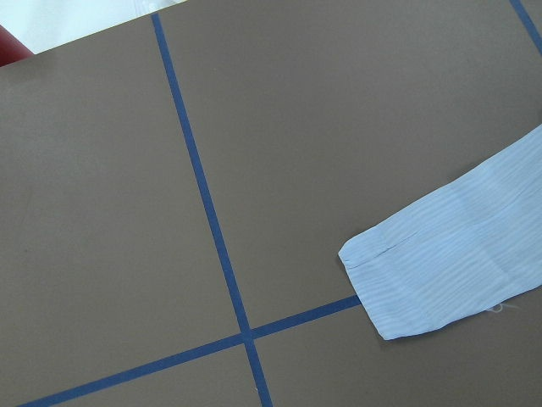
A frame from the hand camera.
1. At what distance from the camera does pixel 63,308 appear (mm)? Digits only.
412
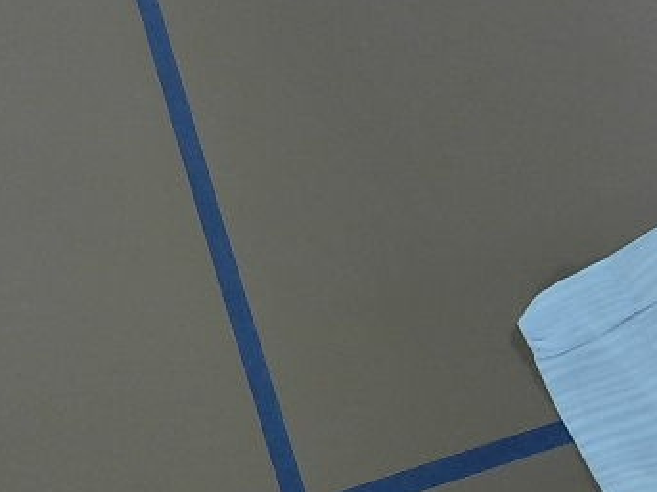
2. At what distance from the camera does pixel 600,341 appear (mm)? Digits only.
369
